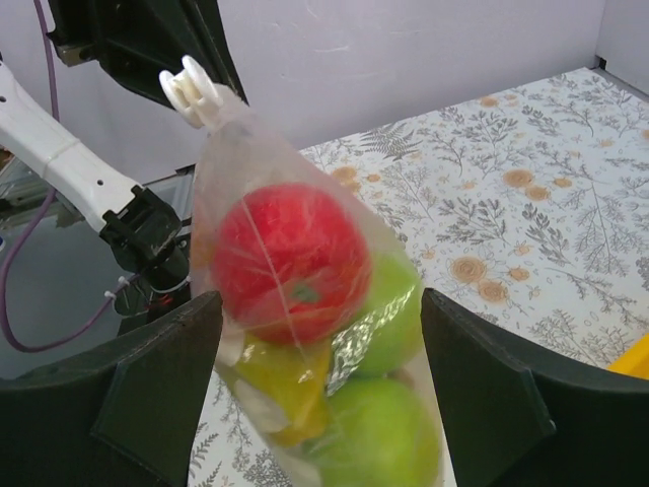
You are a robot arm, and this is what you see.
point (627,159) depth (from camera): 53 cm.
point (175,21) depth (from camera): 18 cm.
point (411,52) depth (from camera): 70 cm.
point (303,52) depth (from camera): 67 cm.
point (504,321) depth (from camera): 41 cm.
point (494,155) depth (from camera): 60 cm.
